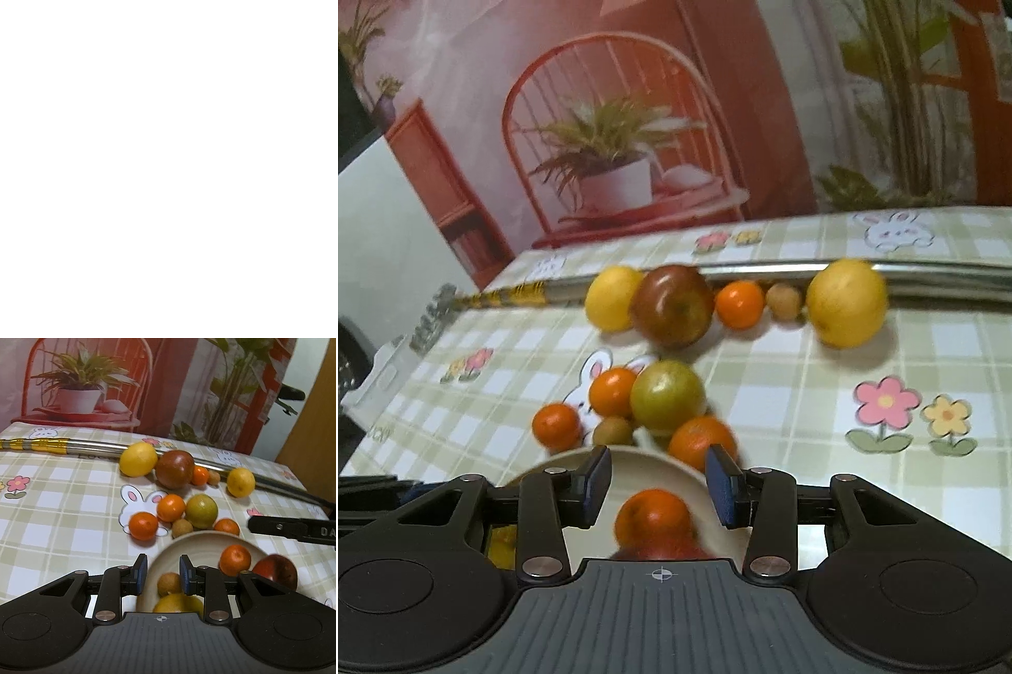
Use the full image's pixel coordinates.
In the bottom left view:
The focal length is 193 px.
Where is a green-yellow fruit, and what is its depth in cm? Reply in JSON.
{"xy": [201, 510], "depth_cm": 24.3}
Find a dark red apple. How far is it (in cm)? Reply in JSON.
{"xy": [174, 469], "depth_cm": 27.7}
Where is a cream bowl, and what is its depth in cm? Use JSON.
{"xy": [192, 545], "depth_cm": 21.7}
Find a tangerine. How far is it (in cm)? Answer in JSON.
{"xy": [235, 560], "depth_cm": 19.7}
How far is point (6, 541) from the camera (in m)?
0.17
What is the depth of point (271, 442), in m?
0.97
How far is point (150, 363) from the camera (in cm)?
45.3
